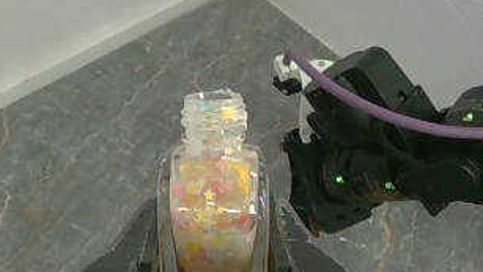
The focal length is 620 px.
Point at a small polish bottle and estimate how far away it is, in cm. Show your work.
Location: (211, 183)
Endpoints: (159, 220), (268, 220)
Size in pixels = 268 - 159 = 109 px
Physical size ≈ 2.0 cm
Distance = focal length · physical size / size in pixels = 620 · 2.0 / 109 = 11.4 cm
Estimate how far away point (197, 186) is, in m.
0.111
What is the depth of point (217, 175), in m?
0.112
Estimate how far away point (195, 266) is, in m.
0.109
